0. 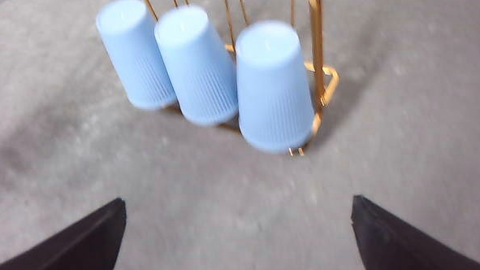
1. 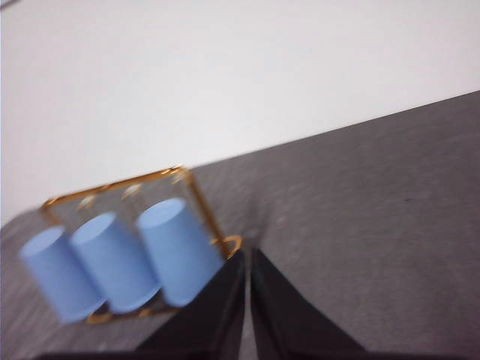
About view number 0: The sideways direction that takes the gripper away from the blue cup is right.
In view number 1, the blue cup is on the left.
